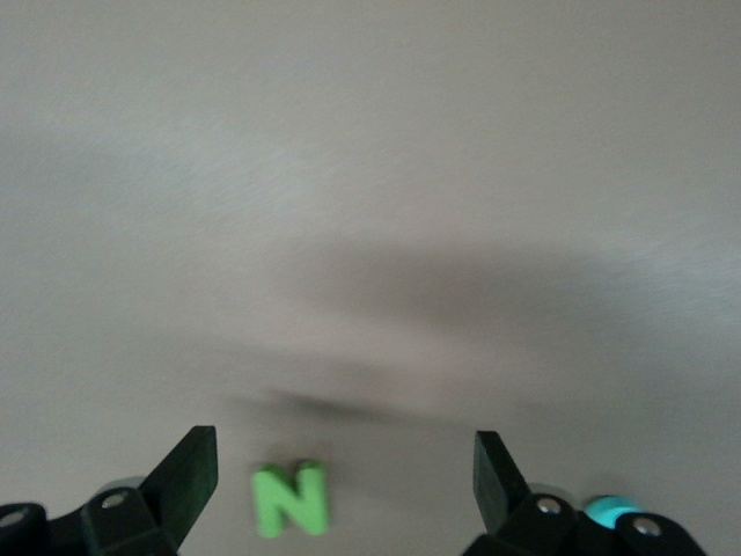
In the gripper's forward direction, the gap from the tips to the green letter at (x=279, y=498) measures 1.3 in.
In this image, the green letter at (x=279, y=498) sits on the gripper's left.
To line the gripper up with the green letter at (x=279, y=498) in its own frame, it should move 1.3 in to the left and 1.5 in down.
